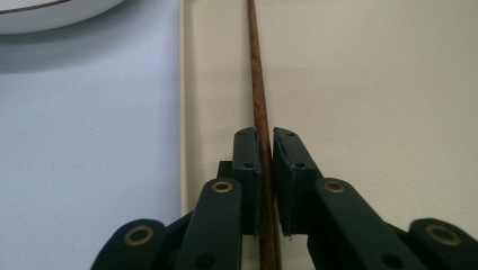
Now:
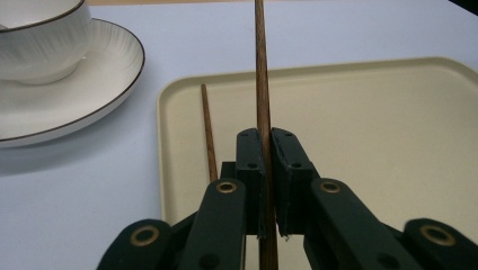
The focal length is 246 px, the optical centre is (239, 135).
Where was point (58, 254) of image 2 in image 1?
[43, 177]
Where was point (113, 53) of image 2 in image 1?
out of view
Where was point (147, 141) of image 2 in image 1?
[165, 47]
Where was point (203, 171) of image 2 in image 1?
[240, 89]
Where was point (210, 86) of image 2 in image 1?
out of view
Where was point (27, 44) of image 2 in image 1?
out of view
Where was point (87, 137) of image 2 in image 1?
[89, 38]
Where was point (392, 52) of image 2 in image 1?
out of view
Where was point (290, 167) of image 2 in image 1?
on the gripper
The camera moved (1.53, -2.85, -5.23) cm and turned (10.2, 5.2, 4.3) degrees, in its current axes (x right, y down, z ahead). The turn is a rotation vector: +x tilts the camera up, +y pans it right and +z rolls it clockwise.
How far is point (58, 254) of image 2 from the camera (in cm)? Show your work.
Match in image 1: (43, 177)
Lens distortion: small
With the camera's turn undone = (43, 177) rotated by (-10.2, -5.2, -4.3) degrees = (-3, 248)
Parallax in x = -3 - 58 = -61 px
Pixels from centre = -3 - 239 = -242 px
Depth = (focal length * move right - pixels from centre * move ahead) / parallax = (246 * 1.53 - (-242) * (-5.23)) / (-61) = (376.38 - 1265.66) / (-61) = -889.28 / (-61) = 14.6 cm
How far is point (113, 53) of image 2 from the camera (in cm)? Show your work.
Match in image 1: out of view, so can't triangulate
Depth by eye ~ 26.9 cm
